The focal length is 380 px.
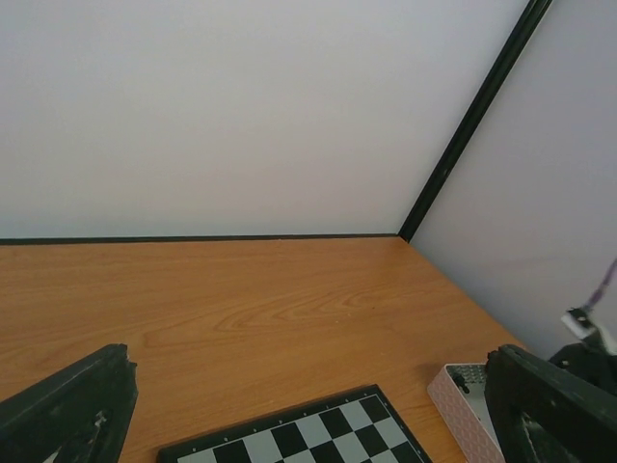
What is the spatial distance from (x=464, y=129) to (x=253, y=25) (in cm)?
58.8

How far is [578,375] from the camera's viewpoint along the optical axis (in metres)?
0.41

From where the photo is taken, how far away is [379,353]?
0.58m

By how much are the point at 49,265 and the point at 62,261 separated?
0.052 feet

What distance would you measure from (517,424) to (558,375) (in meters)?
0.02

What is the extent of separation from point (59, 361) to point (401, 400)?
0.42m

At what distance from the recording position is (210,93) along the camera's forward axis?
22.23 inches

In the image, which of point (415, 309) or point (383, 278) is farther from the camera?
point (383, 278)

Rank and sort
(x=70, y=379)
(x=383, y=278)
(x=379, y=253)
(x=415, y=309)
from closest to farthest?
(x=70, y=379), (x=415, y=309), (x=383, y=278), (x=379, y=253)

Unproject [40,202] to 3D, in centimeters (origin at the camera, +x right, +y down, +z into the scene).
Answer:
(-37.9, -4.4, 53.3)

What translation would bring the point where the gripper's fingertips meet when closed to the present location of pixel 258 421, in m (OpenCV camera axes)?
(-0.051, 0.164, 0.300)

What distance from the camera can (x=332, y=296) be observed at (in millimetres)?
660

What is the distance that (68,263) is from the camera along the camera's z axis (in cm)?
50.8

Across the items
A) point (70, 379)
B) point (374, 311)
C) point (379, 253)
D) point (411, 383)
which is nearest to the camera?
point (70, 379)

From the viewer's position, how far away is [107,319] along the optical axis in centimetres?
45.3

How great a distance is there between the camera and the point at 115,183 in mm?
573

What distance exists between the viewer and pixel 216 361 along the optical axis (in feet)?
1.51

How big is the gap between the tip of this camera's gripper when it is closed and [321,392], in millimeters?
417

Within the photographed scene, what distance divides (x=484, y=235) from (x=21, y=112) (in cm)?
89.8

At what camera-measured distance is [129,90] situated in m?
0.51

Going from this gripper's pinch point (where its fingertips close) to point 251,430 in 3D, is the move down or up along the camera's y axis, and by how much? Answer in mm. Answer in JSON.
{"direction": "down", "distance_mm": 167}

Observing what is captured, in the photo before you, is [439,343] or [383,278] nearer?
[439,343]

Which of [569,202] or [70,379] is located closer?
[70,379]

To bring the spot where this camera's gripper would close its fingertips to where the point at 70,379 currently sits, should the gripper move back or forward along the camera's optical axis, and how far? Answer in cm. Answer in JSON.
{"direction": "back", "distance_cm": 2.1}

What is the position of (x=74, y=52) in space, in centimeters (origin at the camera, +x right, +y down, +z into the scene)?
(-28.0, -21.8, 45.2)

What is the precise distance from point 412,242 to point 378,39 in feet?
1.85

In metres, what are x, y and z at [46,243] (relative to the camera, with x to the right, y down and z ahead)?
(-0.368, 0.016, 0.531)
